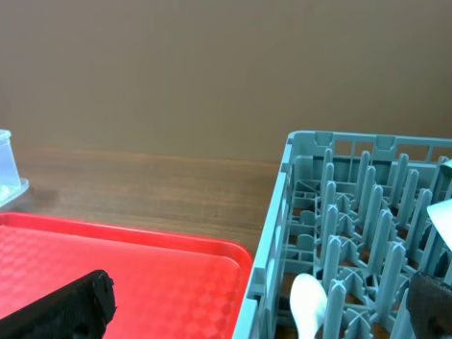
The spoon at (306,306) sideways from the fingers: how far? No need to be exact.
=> That's 0.04 m to the right.
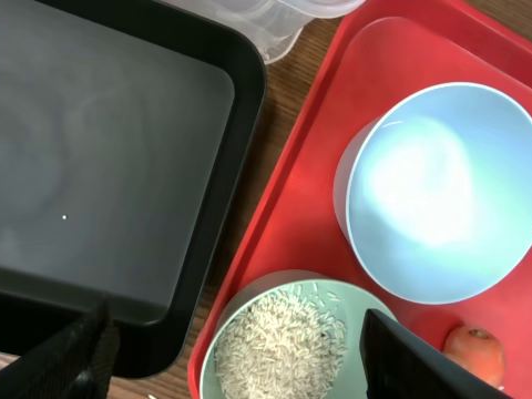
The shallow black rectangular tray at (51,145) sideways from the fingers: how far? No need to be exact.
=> That's 0.11 m to the left.
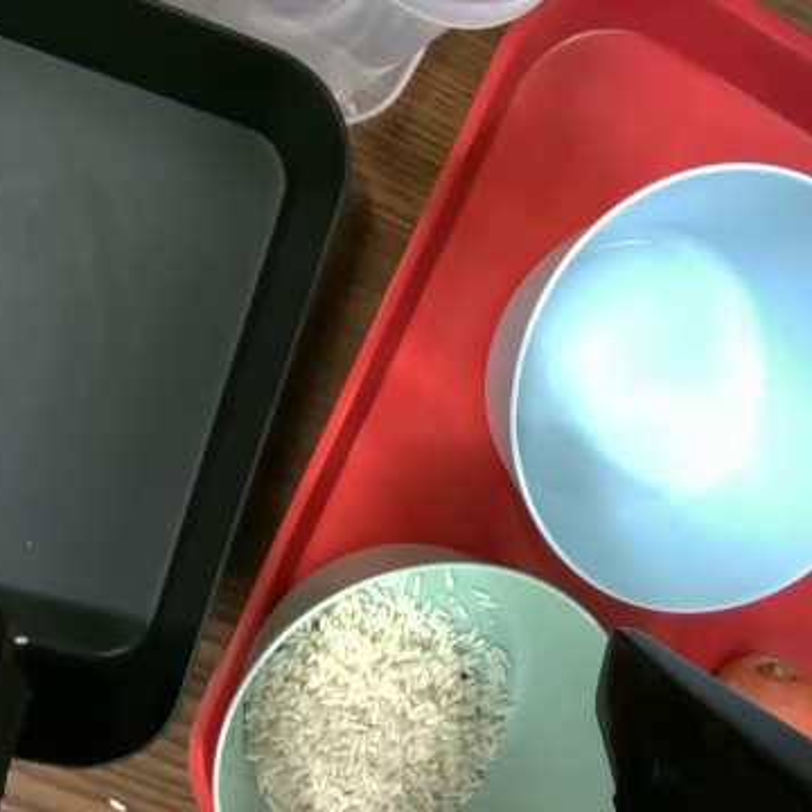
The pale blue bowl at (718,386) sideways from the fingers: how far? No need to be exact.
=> That's 0.14 m to the right.
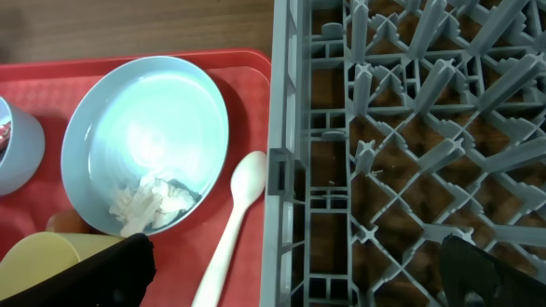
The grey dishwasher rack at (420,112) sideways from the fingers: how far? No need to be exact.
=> That's 0.11 m to the right.
